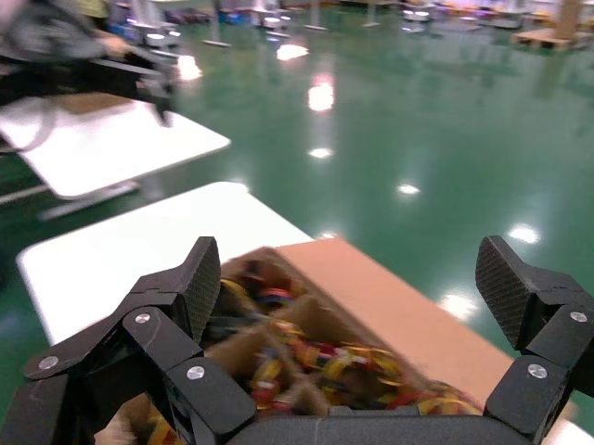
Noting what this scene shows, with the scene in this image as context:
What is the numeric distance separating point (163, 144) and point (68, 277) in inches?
31.40

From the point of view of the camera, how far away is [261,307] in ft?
1.67

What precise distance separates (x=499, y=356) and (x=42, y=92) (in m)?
0.51

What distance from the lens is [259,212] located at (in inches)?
45.03

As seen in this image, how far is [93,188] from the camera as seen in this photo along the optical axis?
1286mm

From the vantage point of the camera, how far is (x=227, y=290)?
50.5 cm

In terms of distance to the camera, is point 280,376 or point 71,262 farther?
point 71,262

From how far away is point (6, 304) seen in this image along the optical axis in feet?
5.69

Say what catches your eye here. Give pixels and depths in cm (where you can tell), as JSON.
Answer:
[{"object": "box", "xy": [295, 344], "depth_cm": 42.7}, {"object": "white table", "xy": [99, 139]}]

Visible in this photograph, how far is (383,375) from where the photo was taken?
15.66 inches

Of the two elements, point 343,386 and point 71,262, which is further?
point 71,262

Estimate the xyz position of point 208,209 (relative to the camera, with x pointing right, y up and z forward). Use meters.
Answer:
(-0.246, 0.035, 1.151)

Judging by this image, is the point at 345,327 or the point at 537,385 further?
the point at 345,327

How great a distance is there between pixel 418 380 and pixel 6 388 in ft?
5.14

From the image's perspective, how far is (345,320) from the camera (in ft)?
1.52

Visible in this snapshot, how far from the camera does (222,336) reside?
462 mm

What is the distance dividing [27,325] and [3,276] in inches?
15.08

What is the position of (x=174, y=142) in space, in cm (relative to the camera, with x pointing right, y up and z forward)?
(-47.5, 31.4, 161.4)
